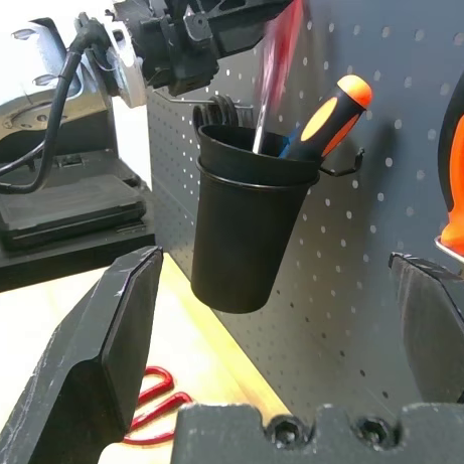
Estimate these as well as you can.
**Question:** Any idea how wide the orange-handled screwdriver at (343, 105) is in mm?
**Answer:** 23

**Question:** Before I go further, how long is the orange-handled screwdriver at (343, 105) in mm?
**Answer:** 55

